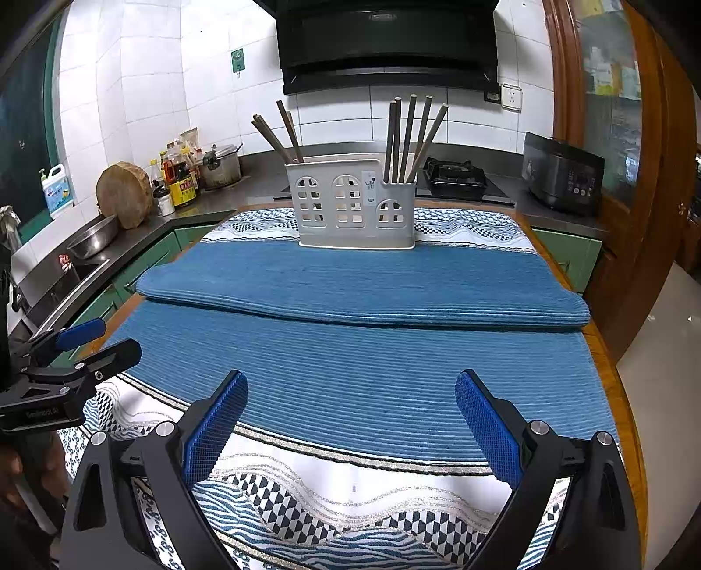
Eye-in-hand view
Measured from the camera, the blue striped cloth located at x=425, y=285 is 33 centimetres away.
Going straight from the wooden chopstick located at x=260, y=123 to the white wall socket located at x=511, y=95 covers 111 centimetres.
